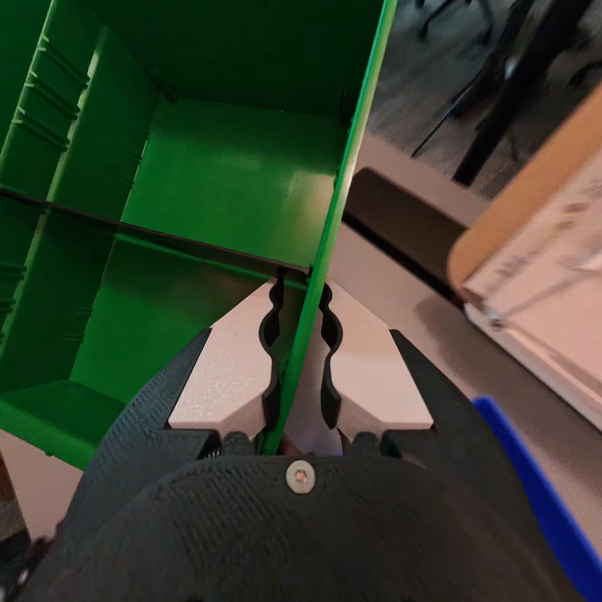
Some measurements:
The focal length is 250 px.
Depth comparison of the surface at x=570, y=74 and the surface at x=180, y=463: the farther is the surface at x=570, y=74.
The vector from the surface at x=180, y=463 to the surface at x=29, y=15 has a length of 9.7 inches.
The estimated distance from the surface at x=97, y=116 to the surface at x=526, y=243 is 13.3 inches.
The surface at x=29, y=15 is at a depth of 5.6 inches.
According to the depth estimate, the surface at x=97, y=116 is 7.1 inches from the camera.
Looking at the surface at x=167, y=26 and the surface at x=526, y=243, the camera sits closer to the surface at x=167, y=26.
